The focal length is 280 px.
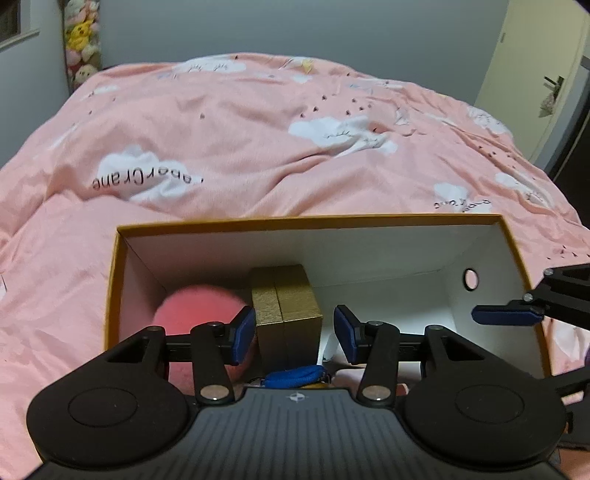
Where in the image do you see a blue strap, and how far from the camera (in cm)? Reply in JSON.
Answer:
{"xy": [295, 374], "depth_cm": 16.8}

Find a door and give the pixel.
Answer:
(534, 73)

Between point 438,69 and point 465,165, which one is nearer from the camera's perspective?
point 465,165

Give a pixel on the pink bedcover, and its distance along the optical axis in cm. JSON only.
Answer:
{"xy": [258, 147], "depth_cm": 37.6}

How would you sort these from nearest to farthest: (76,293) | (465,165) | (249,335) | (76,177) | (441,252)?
(249,335) < (76,293) < (441,252) < (76,177) < (465,165)

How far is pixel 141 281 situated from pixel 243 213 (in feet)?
0.549

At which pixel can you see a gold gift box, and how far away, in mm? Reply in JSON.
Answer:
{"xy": [291, 310], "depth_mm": 155}

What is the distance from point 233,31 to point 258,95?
4.713 ft

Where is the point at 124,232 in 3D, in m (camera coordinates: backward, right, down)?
(-0.141, -0.104, -0.010)

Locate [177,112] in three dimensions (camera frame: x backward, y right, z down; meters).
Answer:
(-0.346, -0.178, -0.204)

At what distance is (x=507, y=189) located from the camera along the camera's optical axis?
0.493 meters

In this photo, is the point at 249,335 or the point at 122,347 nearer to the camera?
the point at 122,347

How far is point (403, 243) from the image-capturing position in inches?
7.73

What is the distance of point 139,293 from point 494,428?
0.193m

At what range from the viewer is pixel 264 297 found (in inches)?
6.49

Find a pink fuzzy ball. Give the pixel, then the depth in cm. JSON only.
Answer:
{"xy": [195, 306], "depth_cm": 16.4}

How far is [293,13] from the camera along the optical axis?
1259mm

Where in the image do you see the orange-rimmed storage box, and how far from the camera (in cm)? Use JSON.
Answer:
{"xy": [306, 220], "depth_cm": 15.6}

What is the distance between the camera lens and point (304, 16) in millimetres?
1277

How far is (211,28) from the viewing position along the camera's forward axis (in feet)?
4.124

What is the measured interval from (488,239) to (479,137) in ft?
2.207

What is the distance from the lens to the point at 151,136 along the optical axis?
323 mm

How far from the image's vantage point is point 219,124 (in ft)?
1.207
